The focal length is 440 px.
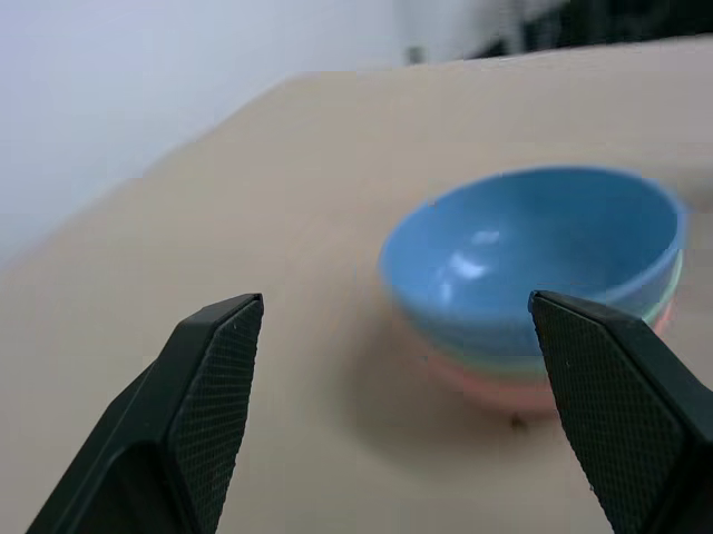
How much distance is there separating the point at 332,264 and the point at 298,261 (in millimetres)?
35

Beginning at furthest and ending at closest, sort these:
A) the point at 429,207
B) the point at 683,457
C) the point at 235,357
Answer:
the point at 429,207, the point at 235,357, the point at 683,457

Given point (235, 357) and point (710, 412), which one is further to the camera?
point (235, 357)

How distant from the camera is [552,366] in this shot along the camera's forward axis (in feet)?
0.31

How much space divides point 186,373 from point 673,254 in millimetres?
191

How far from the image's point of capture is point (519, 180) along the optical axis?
0.832 feet

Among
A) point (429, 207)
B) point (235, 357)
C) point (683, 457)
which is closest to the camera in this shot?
point (683, 457)

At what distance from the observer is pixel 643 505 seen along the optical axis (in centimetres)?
6.4

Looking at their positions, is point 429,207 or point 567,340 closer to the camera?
point 567,340

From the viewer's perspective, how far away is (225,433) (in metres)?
0.07

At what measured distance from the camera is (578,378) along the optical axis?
82 mm

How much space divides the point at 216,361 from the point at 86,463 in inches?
0.90

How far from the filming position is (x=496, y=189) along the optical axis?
259 millimetres

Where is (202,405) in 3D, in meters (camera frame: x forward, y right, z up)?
(0.066, -0.023, -0.021)

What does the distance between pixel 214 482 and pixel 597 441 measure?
65 millimetres

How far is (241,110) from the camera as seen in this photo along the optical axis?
2.474 feet

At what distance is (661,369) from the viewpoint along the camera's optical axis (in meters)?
0.07

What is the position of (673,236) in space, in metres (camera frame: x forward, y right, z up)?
(0.187, 0.136, 0.014)

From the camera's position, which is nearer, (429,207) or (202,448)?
(202,448)

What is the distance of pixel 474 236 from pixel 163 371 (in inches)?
8.85

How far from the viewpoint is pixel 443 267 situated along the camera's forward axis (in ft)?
0.84

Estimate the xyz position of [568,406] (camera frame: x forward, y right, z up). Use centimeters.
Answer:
(8.6, 4.2, -2.7)

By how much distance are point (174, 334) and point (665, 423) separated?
0.08 metres
